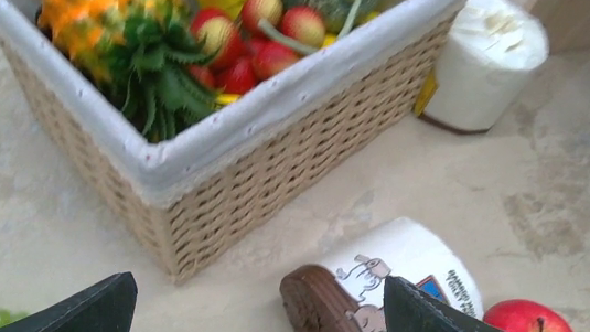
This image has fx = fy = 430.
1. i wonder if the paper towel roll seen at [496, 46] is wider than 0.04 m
Yes
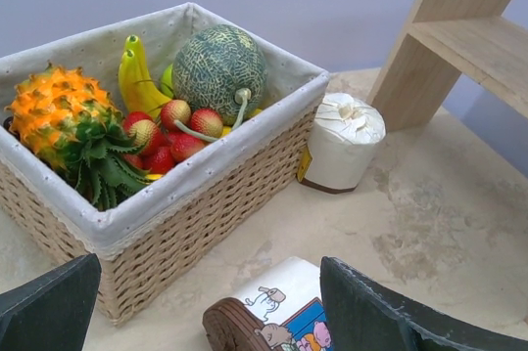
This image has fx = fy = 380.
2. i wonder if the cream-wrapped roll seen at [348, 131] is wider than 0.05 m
Yes
